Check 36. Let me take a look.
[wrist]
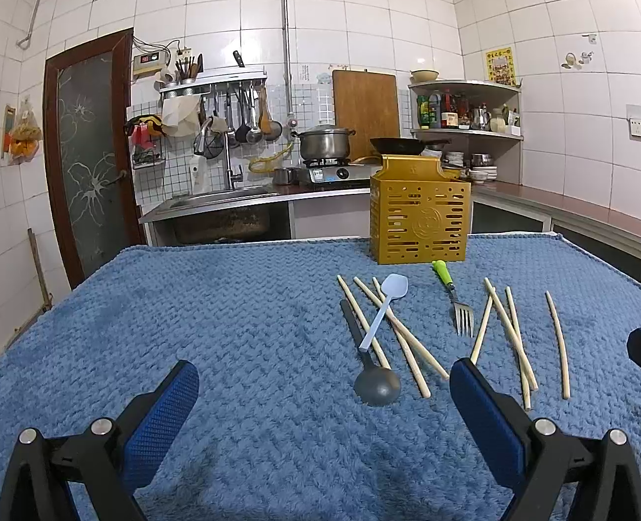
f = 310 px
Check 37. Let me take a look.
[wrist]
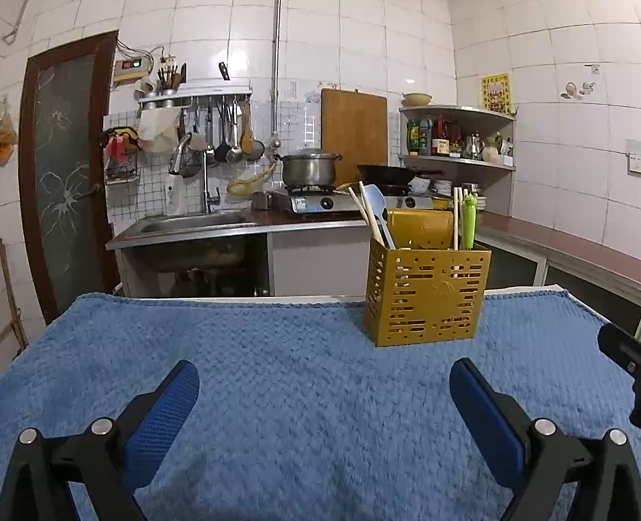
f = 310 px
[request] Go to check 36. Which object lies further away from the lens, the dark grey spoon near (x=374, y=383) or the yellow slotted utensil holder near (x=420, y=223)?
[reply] It would be the yellow slotted utensil holder.
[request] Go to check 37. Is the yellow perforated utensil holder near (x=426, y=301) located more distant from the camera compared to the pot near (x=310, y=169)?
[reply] no
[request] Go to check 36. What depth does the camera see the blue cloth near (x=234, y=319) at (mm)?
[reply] Looks like 333 mm.
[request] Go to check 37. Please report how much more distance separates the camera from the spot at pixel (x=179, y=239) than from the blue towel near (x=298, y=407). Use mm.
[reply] 722 mm.
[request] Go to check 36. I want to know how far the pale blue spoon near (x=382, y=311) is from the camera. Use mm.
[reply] The pale blue spoon near (x=382, y=311) sits about 305 mm away.
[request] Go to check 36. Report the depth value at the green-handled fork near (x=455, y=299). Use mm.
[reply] 338 mm, roughly.
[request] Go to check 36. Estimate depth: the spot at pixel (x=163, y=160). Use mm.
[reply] It's 1463 mm away.
